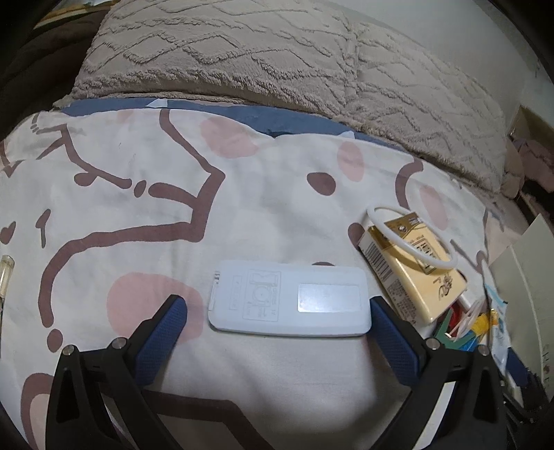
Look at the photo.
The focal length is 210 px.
What's the camera depth reading for the surface at (279, 154)? In meters, please.
0.181 meters

How far off is the surface at (412, 241) from whoever took this picture? In meters, please.
0.119 meters

What distance is the surface at (449, 180) from the camera at? In meters, please.
0.181 meters

For this image, is the camera closer to the surface at (425, 173) or not, when compared with the surface at (185, 212)?
no

The surface at (396, 338) and the surface at (185, 212): distance? In meters, please.
0.137 meters

